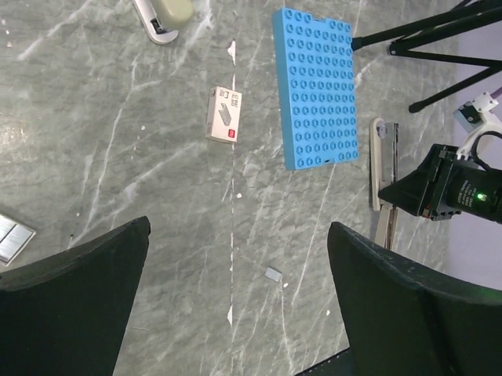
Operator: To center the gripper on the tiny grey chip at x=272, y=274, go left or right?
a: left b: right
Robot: b
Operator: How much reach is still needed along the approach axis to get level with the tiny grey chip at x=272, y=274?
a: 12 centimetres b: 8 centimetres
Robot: b
